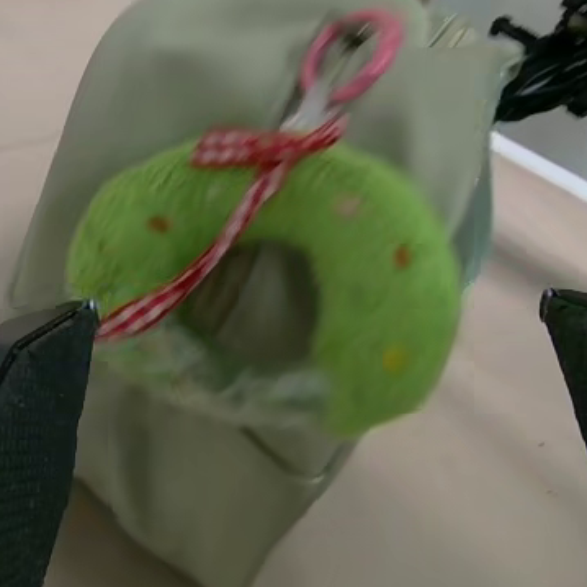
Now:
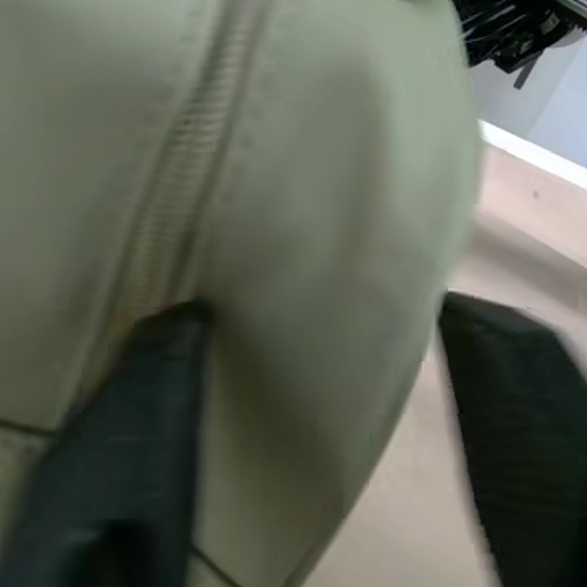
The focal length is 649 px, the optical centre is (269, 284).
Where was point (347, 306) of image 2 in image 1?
[378, 258]
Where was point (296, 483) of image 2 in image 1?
[334, 386]
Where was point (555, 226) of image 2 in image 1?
out of view
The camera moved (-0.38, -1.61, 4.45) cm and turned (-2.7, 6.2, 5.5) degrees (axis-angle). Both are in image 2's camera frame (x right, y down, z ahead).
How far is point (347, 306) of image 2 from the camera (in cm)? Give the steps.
Match in image 1: (378, 258)
Lens distortion: small
Without the rotation = (378, 258) rotated by (2.7, -6.2, -5.5) degrees = (303, 221)
Disparity in y = 221 − 306 = -85 px
Pixels from centre = 221 − 284 = -63 px
Depth = (focal length × move down − pixels from centre × move ahead) / disparity = (649 × (-1.61) − (-63) × 4.45) / (-85) = (-1044.89 − (-280.35)) / (-85) = -764.54 / (-85) = 9.0 cm
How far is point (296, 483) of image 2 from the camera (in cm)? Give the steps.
Match in image 1: (334, 386)
Lens distortion: small
Without the rotation = (334, 386) rotated by (2.7, -6.2, -5.5) degrees = (271, 351)
Disparity in y = 351 − 483 = -132 px
Pixels from centre = 351 − 284 = 67 px
Depth = (focal length × move down − pixels from centre × move ahead) / disparity = (649 × (-1.61) − 67 × 4.45) / (-132) = (-1044.89 − 298.15) / (-132) = -1343.04 / (-132) = 10.2 cm
